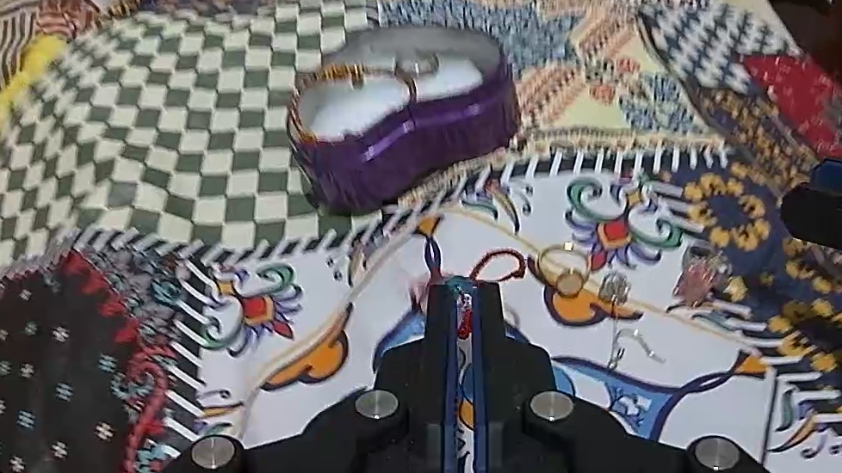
So how far away from us is the purple tin in this picture, in centimetres? Number only. Answer: 20.9
Exceeds 15 centimetres in width: the purple tin? Answer: no
Between the purple tin at (406, 122) and the quilt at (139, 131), what's the distance, in centimetres? Number only. Answer: 14.8
